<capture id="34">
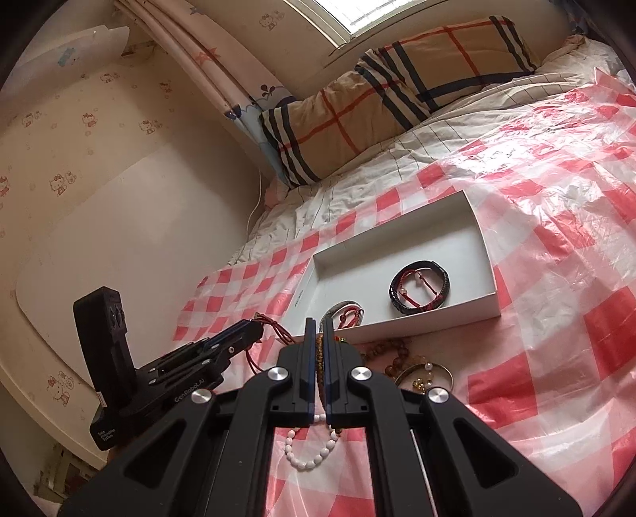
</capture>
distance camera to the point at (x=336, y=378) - 3.2 inches
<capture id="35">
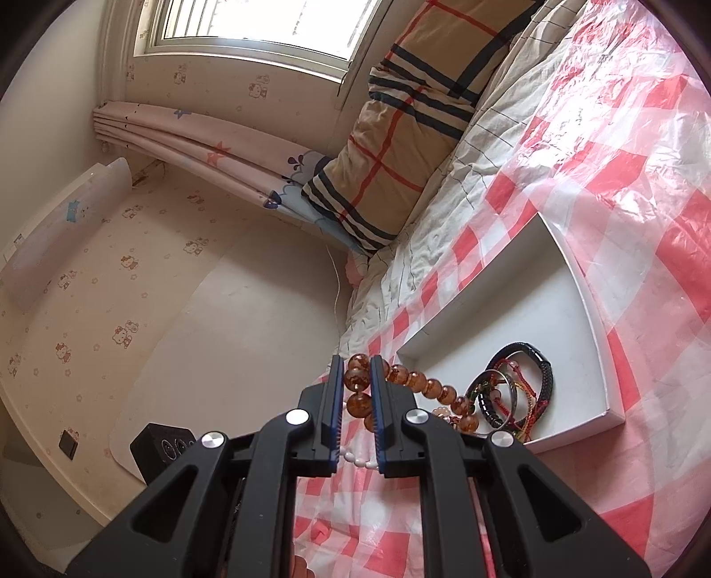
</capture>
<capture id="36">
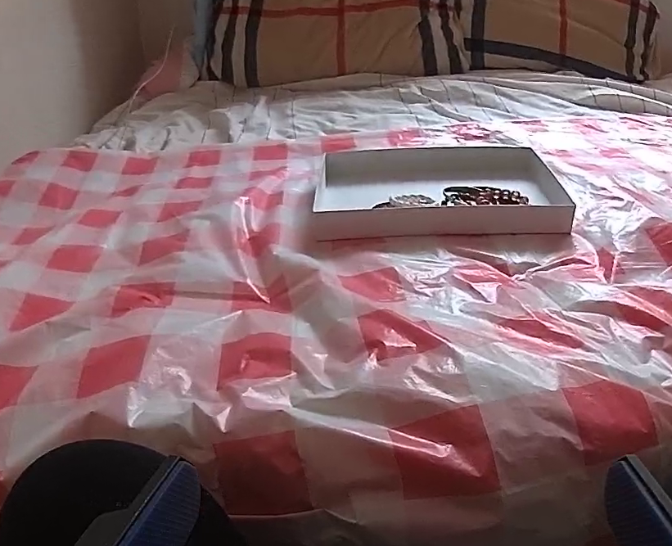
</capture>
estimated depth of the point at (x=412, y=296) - 17.3 inches
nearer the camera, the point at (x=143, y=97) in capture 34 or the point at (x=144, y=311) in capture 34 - the point at (x=144, y=311) in capture 34
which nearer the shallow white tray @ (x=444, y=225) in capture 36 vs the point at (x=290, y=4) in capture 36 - the shallow white tray @ (x=444, y=225) in capture 36
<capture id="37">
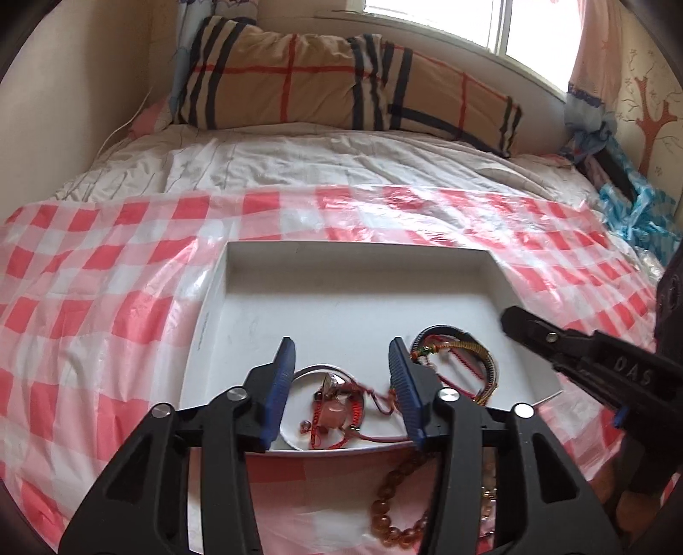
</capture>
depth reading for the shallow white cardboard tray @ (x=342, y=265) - 10.4 inches
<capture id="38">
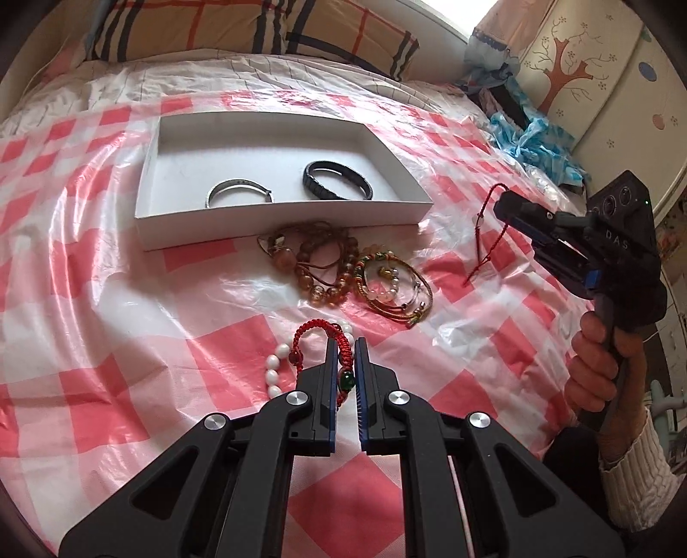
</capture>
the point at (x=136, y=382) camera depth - 4.2 inches
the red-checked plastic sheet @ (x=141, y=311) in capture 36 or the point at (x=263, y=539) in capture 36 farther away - the red-checked plastic sheet @ (x=141, y=311) in capture 36
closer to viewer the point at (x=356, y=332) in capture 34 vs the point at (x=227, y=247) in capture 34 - the point at (x=356, y=332) in capture 34
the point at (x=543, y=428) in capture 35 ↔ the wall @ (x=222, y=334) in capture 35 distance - 40.5 inches
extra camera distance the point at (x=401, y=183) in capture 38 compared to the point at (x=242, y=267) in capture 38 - 5.1 inches
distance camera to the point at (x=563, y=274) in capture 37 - 11.9 inches
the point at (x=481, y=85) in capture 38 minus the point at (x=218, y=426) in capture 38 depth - 37.2 inches
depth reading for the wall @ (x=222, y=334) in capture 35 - 37.2 inches
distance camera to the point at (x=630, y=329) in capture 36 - 13.8 inches
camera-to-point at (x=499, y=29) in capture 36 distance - 44.3 inches
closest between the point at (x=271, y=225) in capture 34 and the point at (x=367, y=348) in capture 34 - the point at (x=367, y=348) in capture 34
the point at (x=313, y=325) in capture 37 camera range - 8.7 inches
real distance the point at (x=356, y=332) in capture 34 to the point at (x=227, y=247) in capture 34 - 35.7 inches
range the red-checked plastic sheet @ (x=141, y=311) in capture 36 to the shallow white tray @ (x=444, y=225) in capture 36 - 12.6 inches
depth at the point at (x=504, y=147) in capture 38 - 35.3 inches
